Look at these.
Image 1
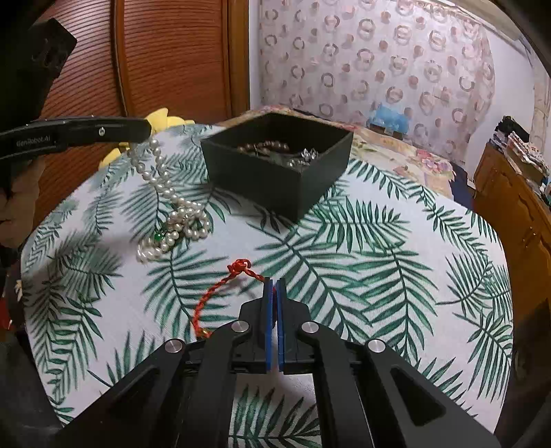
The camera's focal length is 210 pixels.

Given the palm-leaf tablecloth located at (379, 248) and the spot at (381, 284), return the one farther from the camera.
The palm-leaf tablecloth located at (379, 248).
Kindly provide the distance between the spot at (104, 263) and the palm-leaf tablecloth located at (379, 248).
274 mm.
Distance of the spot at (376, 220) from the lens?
201 mm.
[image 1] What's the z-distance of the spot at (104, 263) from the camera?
167 mm.
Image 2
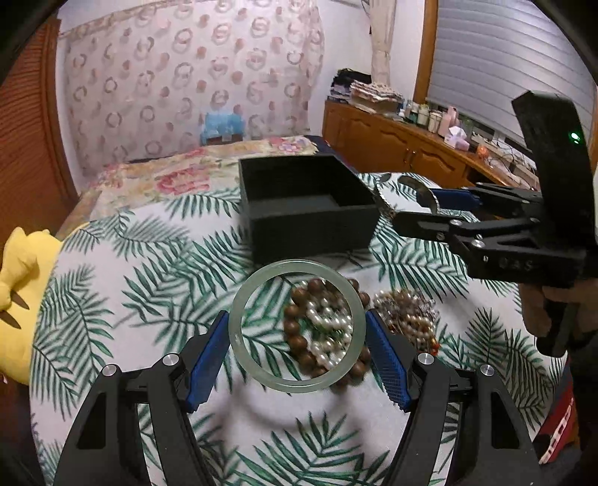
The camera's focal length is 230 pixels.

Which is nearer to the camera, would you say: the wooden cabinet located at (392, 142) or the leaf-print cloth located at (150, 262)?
The leaf-print cloth.
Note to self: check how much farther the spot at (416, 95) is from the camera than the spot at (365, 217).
1167 mm.
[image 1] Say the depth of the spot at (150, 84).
703 mm.
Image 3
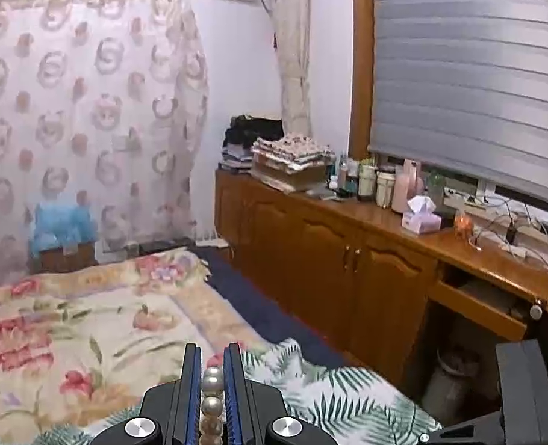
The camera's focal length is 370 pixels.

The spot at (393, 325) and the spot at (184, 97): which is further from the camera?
The spot at (184, 97).
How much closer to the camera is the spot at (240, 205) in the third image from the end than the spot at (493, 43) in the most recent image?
1113 mm.
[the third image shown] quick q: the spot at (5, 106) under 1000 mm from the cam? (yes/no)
No.
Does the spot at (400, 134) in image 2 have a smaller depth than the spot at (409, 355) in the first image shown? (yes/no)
No.
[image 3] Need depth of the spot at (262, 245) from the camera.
2076 mm.
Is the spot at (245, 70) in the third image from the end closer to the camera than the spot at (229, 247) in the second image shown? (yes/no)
No.
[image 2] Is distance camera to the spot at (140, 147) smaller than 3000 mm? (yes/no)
Yes.
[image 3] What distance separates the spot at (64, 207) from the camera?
1806 mm.
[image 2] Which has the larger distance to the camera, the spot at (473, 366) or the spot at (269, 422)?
The spot at (473, 366).
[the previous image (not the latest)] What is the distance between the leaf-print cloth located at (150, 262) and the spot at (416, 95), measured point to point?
2096 mm.
